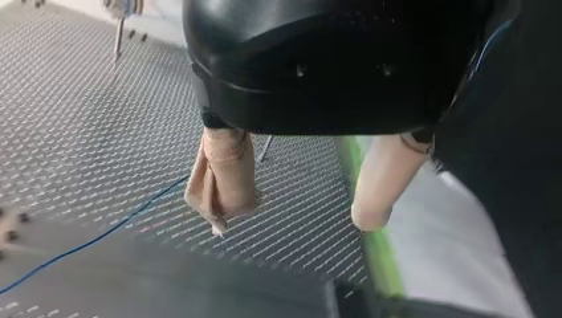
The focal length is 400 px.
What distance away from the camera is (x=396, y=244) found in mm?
747

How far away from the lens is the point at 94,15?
1000 mm

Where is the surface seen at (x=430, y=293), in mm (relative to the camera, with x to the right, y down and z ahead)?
(241, 204, 675)

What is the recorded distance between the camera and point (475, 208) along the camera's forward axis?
3.209 feet

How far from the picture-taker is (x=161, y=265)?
0.521m

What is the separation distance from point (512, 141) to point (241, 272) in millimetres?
663

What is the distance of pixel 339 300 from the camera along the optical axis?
58.7 centimetres

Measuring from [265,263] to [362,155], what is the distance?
1.521ft

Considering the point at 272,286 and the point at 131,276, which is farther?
the point at 272,286

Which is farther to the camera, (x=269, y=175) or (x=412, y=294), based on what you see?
(x=269, y=175)

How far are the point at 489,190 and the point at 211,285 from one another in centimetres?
69.7

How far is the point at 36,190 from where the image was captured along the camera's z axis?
1.768 feet

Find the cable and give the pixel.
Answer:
(100,239)

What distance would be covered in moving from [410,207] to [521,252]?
0.238 metres

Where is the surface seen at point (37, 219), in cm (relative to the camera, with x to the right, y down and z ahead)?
(-31.0, 6.0, 50.6)

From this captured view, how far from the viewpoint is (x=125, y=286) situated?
479 mm

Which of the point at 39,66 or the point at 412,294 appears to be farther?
the point at 39,66

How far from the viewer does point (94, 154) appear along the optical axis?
0.631 meters
